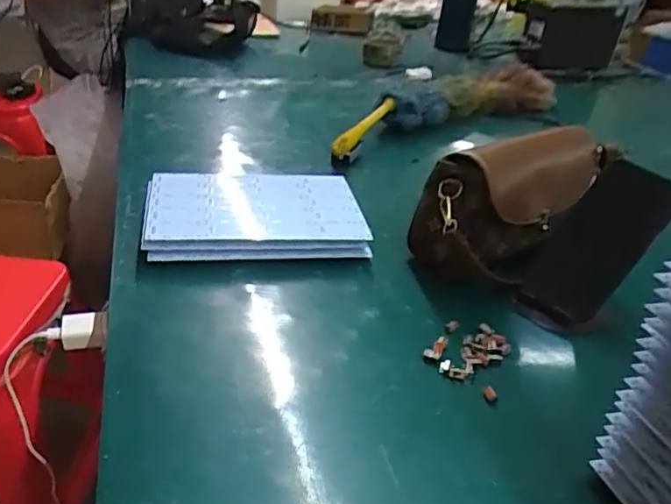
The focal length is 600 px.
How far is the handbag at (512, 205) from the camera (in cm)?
63.8
